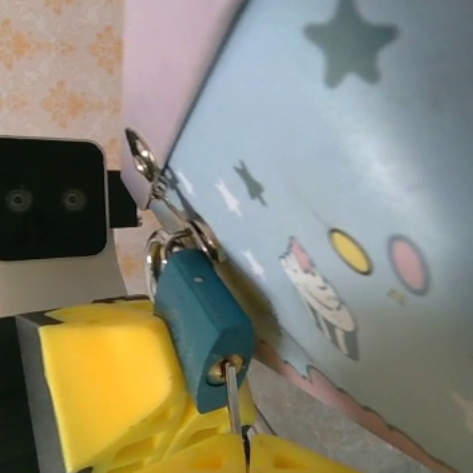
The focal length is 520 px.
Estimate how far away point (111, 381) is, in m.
0.11
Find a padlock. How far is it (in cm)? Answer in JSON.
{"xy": [211, 329], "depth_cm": 10.2}
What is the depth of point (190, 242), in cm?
12.2
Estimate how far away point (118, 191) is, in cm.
20.2
